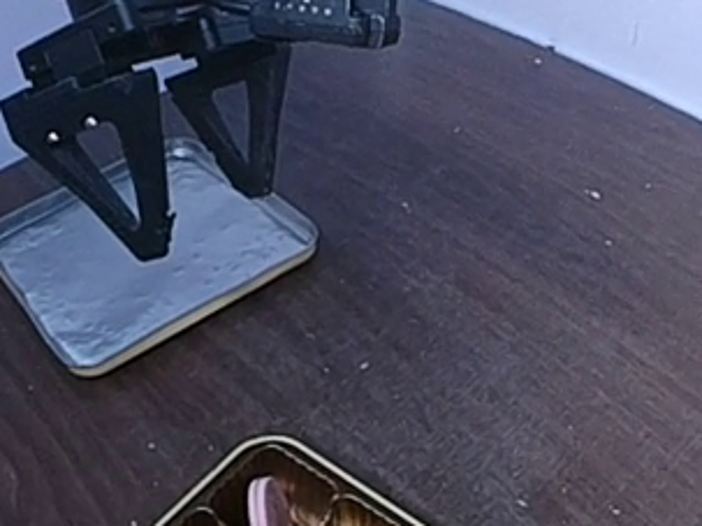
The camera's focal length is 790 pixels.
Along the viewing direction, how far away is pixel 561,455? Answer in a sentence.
Pixel 561,455 sits 39.2 cm from the camera.
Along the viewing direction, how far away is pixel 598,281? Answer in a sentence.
Pixel 598,281 sits 49.2 cm from the camera.
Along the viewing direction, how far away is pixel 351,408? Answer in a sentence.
Pixel 351,408 sits 41.9 cm from the camera.
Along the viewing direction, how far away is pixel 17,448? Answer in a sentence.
Pixel 17,448 sits 39.8 cm from the camera.
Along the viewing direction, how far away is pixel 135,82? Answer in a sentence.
Pixel 135,82 sits 27.5 cm from the camera.
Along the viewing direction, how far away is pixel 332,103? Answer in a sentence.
Pixel 332,103 sits 66.8 cm from the camera.
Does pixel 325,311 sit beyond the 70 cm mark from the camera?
No.
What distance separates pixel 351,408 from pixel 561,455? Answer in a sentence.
The direct distance between pixel 351,408 and pixel 561,455 works out to 11.6 cm.
